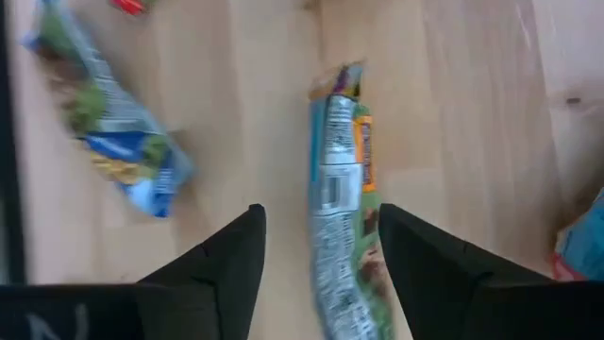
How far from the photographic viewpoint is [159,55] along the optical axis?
16.4 centimetres

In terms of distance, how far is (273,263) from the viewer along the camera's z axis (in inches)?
5.86

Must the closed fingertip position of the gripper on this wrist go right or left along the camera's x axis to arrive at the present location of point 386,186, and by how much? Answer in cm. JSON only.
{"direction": "right", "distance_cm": 2.8}

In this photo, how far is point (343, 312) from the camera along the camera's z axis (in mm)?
117

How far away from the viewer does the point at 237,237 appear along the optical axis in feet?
0.257

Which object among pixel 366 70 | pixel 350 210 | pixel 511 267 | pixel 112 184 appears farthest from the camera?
pixel 112 184

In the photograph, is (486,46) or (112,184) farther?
(112,184)

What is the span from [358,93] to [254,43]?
0.065 m

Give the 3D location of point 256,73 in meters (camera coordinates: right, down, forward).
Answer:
(-0.022, -0.046, 0.152)

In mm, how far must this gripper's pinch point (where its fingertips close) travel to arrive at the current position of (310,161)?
28

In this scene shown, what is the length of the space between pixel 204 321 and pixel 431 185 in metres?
0.111

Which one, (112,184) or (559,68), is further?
(112,184)

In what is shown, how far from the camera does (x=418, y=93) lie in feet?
0.444

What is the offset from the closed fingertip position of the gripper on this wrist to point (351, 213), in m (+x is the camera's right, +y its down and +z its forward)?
(0.009, -0.001, 0.011)

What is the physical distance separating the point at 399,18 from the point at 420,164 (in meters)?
0.066

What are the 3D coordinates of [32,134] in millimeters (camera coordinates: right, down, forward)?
(-159, -20, 182)

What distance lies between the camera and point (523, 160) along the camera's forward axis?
4.97 inches

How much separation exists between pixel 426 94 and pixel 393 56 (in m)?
0.023

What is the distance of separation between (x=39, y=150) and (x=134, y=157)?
9.5 cm

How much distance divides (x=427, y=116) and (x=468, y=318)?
0.093 meters

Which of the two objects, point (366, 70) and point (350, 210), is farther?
point (366, 70)

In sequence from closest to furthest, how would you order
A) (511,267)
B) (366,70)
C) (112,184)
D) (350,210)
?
(511,267)
(350,210)
(366,70)
(112,184)

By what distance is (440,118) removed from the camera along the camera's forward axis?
13.3cm

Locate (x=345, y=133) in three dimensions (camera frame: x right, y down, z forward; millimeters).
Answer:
(17, -13, 116)

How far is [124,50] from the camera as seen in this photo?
169 millimetres

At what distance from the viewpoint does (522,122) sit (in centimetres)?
12.6

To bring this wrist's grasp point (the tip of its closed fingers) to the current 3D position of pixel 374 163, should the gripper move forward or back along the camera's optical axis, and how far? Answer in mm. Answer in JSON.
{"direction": "forward", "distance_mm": 30}
